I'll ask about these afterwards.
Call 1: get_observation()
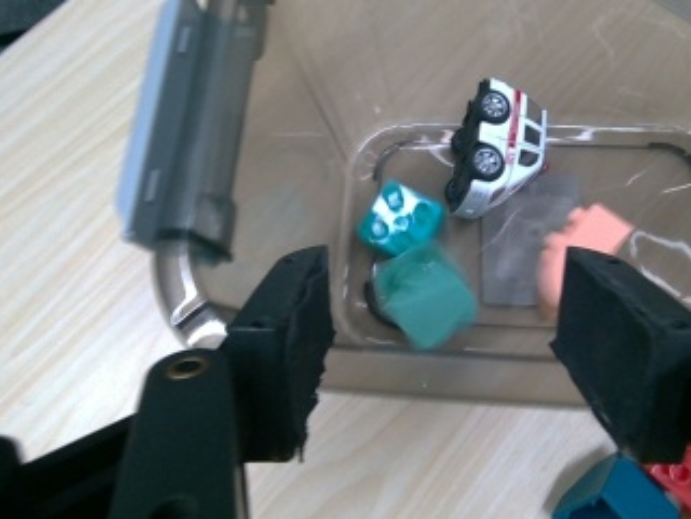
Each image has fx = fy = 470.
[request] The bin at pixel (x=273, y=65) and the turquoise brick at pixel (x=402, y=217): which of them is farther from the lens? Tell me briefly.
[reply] The turquoise brick is farther.
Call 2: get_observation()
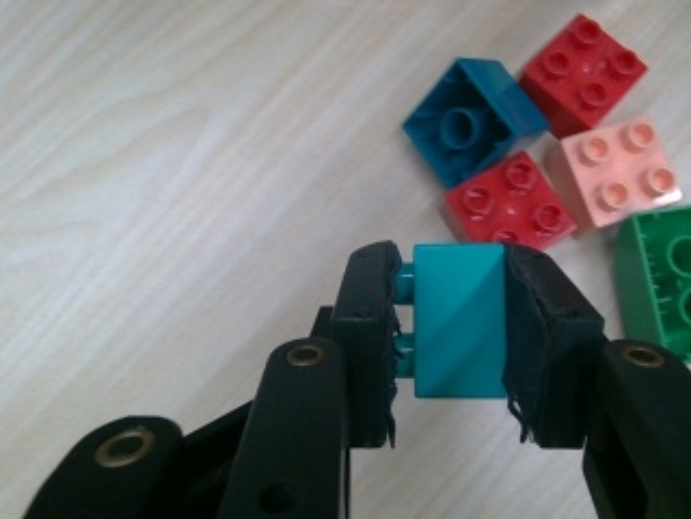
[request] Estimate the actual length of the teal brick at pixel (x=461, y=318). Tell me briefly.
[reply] About 3 cm, I think.
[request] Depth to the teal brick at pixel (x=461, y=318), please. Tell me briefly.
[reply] Around 10 cm.
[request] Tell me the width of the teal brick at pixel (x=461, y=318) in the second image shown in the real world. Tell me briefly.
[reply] Somewhere near 2 cm.
